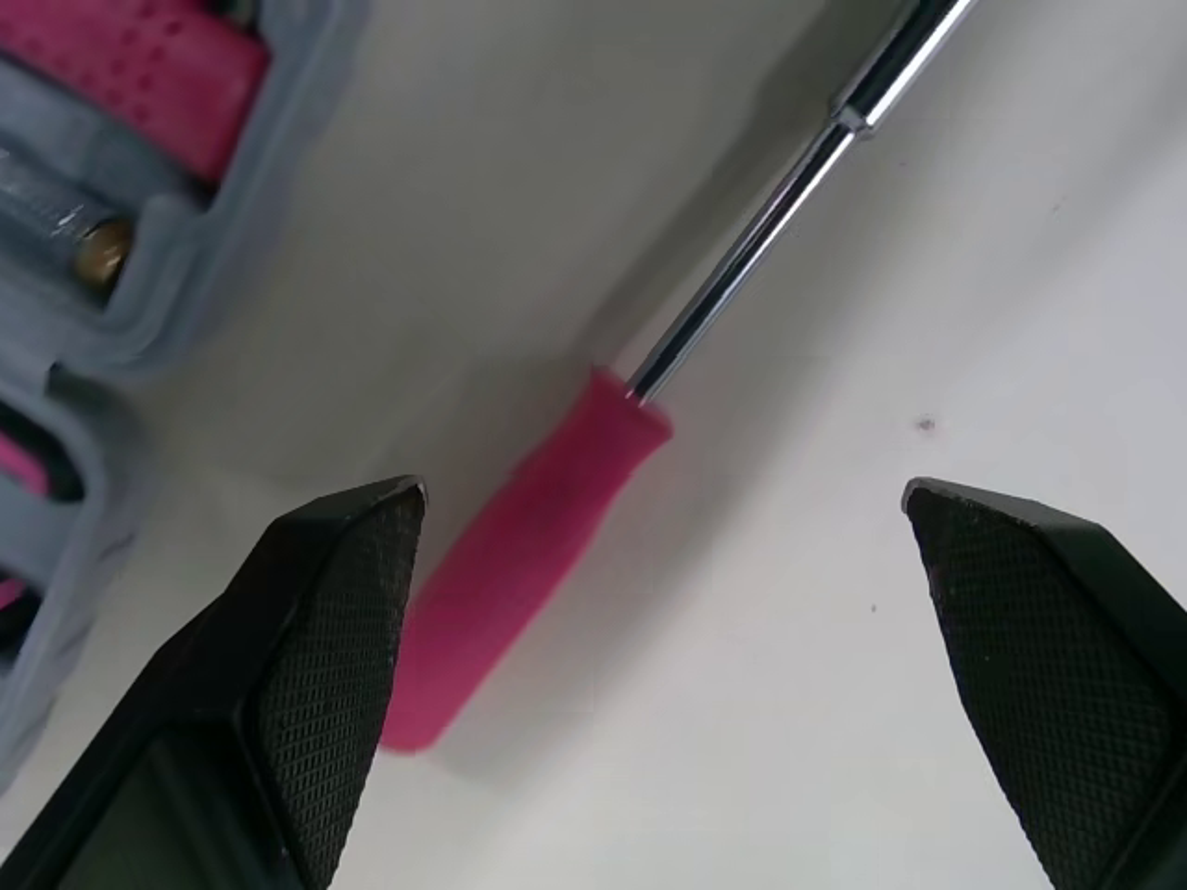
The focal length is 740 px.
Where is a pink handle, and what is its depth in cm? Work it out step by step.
Location: (529, 536)
Endpoints: (463, 534), (549, 598)
Size in the image = √((549 − 463)² + (598 − 534)²) = 107 px
Real size ≈ 1.9 cm
Depth = focal length × real size ÷ size in the image = 740 × 1.9 ÷ 107 = 13.1 cm
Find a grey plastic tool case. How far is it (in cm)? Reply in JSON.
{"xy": [199, 241], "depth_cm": 11.0}
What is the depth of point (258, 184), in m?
0.11
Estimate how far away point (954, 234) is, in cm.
12.2
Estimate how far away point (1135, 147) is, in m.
0.12
